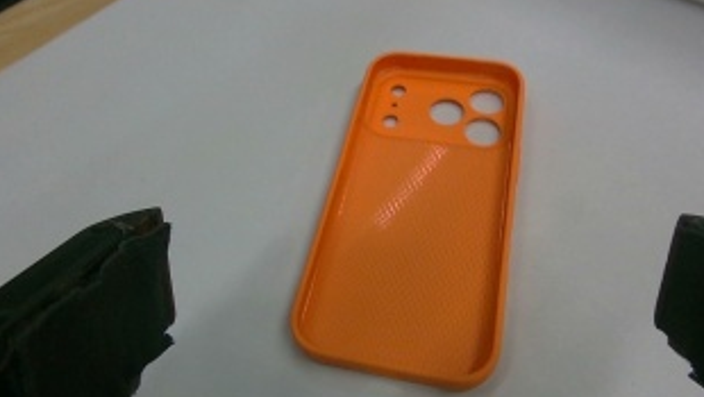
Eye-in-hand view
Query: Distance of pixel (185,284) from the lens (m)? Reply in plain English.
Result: 0.201 m or so.
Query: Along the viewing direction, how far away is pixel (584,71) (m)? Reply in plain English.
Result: Looks like 0.244 m.
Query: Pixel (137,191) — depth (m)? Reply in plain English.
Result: The depth is 0.231 m.
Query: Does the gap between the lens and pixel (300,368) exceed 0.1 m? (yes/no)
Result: Yes
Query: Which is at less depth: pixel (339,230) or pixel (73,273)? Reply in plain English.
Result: Going with pixel (73,273).
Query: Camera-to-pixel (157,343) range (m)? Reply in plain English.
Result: 0.081 m or so.
